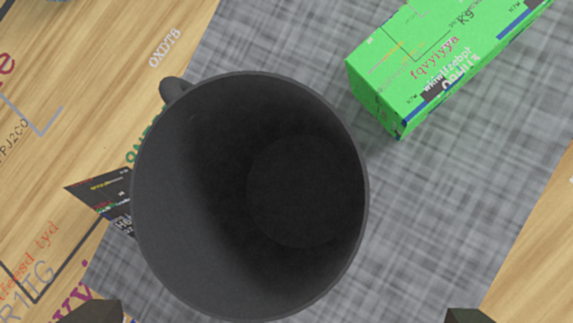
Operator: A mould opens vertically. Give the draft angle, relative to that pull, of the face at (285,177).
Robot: 90°.
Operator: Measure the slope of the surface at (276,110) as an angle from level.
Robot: 86°.
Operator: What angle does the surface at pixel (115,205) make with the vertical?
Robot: 20°.
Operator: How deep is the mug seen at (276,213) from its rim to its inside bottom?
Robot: 11.9 cm.
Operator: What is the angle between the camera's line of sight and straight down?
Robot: 13°.
